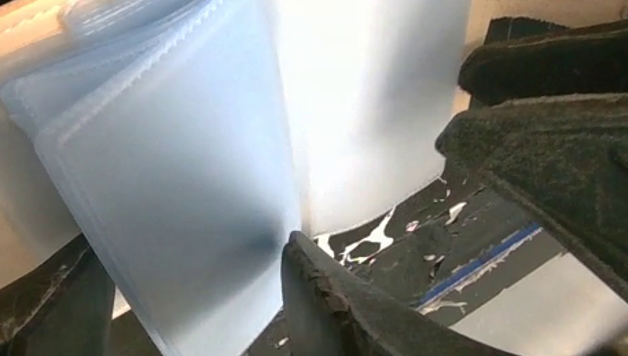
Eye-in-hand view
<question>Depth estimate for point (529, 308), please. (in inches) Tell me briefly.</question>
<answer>About 17.9 inches from the camera.</answer>
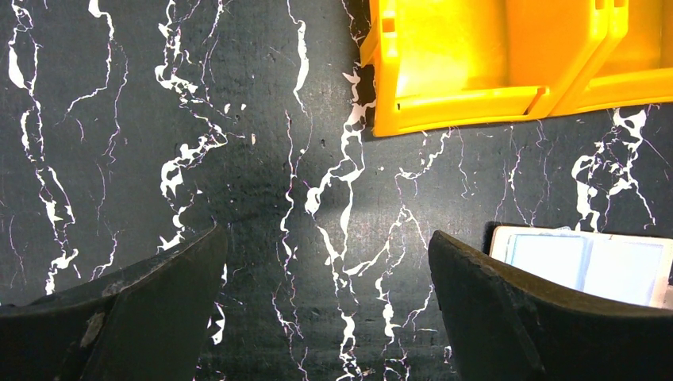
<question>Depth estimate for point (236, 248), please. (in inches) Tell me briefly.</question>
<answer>About 10.4 inches from the camera.</answer>
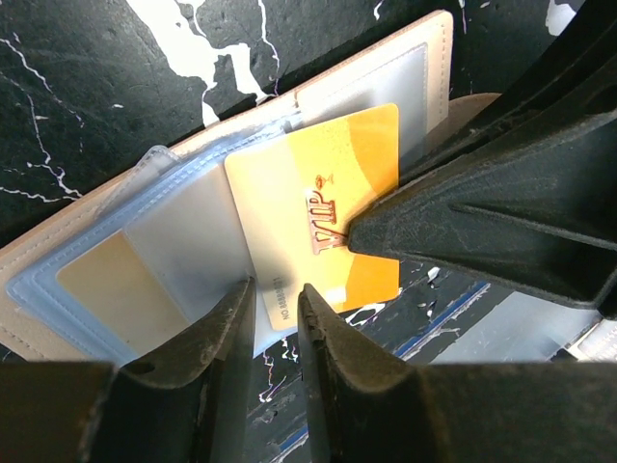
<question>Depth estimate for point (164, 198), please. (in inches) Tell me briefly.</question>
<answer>About 4.3 inches from the camera.</answer>
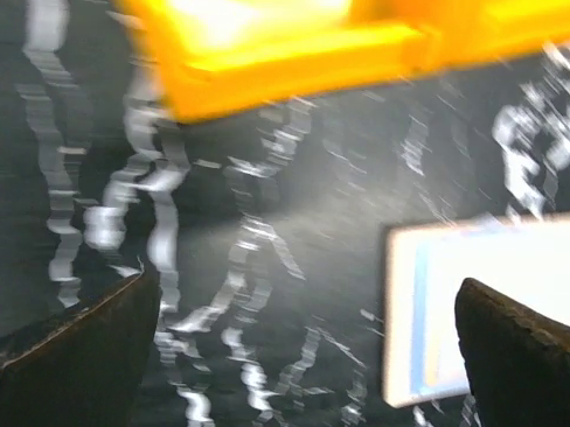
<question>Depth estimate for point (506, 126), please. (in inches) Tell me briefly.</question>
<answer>About 10.6 inches from the camera.</answer>
